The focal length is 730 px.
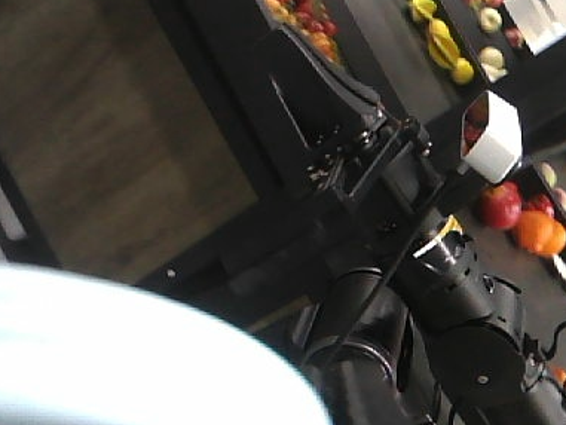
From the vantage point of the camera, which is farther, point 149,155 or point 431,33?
point 431,33

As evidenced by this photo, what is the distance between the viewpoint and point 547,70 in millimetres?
930

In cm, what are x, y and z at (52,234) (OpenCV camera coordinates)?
(-44.0, 4.3, 144.4)

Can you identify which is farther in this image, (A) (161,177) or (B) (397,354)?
(A) (161,177)

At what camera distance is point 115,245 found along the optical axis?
1.337 metres

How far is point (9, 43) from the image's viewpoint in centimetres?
137.0

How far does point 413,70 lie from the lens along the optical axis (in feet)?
5.877

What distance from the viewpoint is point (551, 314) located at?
175.3 centimetres

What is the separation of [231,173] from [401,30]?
0.966 metres

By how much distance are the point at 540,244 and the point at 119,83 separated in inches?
43.26

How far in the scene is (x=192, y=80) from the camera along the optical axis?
3.928 feet

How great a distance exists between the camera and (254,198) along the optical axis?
1110mm

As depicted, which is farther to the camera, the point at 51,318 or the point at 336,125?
the point at 336,125

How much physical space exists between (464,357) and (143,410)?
40.2 centimetres

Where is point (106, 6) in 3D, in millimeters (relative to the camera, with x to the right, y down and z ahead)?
(-291, -340, 1253)

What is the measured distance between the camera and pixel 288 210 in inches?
40.26

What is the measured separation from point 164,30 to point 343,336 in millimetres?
855
